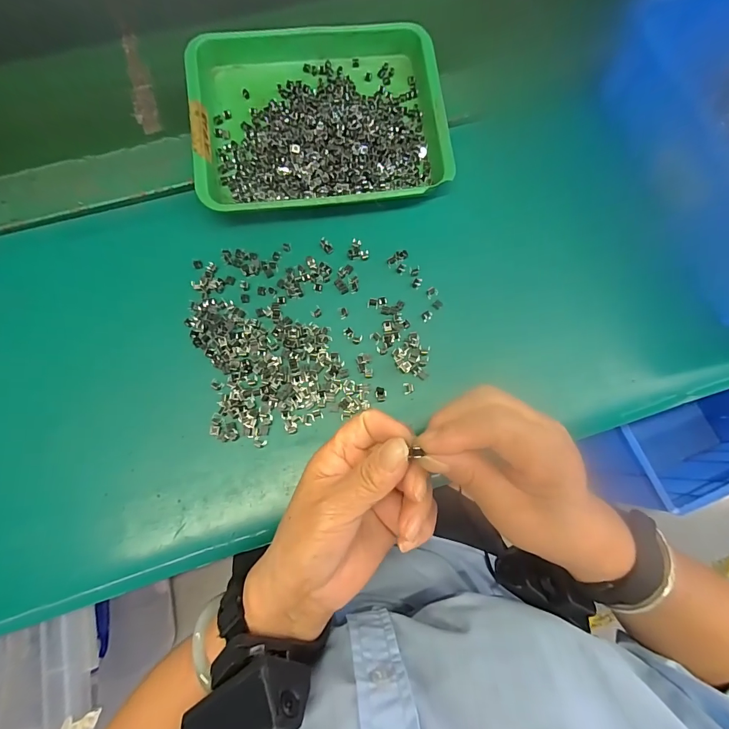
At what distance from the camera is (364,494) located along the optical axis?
0.683 feet

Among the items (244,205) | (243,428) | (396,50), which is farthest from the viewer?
(396,50)

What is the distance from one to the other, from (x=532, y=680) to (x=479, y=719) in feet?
0.12

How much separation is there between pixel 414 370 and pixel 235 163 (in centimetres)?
23.9

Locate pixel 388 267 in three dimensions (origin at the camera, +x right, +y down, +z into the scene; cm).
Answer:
(2.1, -8.2, 32.6)

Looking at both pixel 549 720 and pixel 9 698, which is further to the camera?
pixel 9 698

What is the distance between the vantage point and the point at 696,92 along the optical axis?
1.218ft

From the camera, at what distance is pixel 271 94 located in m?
0.35

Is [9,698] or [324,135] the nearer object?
[324,135]

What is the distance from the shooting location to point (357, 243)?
327 millimetres

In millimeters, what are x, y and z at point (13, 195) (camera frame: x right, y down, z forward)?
(-306, -148, 336)

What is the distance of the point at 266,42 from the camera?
1.146 ft

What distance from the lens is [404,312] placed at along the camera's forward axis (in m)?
0.31

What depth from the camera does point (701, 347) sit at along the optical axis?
12.01 inches

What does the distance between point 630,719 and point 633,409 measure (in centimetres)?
19.4

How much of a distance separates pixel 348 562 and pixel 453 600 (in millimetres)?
101

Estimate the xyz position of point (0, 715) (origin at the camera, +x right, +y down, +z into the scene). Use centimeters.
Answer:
(-50.7, 48.8, 53.7)

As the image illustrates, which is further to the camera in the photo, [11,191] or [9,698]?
[9,698]

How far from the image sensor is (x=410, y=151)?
13.62 inches

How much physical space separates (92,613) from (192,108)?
697 millimetres

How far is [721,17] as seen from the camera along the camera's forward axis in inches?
13.73

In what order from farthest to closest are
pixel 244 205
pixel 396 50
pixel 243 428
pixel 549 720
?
pixel 396 50 > pixel 244 205 > pixel 243 428 > pixel 549 720

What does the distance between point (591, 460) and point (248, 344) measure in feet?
2.87
